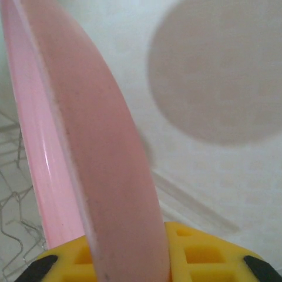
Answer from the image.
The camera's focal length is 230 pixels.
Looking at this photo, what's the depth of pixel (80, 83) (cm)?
Roughly 6.4 cm.
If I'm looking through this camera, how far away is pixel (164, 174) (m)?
Roughly 0.465 m.
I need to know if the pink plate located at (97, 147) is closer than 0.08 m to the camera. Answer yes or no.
yes
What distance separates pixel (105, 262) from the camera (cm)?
4.8 cm.
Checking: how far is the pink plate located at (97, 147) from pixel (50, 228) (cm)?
About 15.7 cm apart.
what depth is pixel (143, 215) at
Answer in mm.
Roughly 64 mm.
